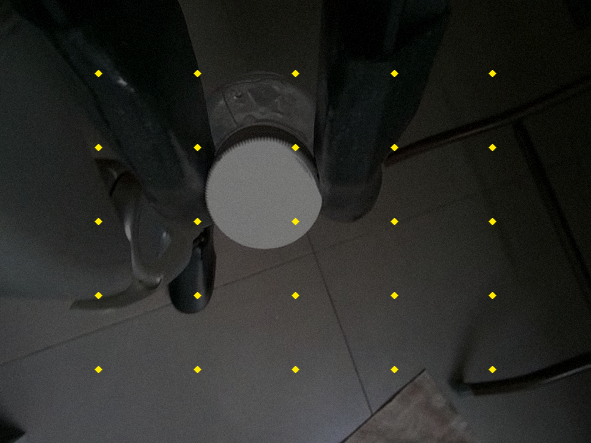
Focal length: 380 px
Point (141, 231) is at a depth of 0.242m.
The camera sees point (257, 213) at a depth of 0.088m.
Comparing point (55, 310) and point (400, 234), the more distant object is point (400, 234).
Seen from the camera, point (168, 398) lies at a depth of 0.576m.
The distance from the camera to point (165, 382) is 0.579m.
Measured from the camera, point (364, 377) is 0.622m away.
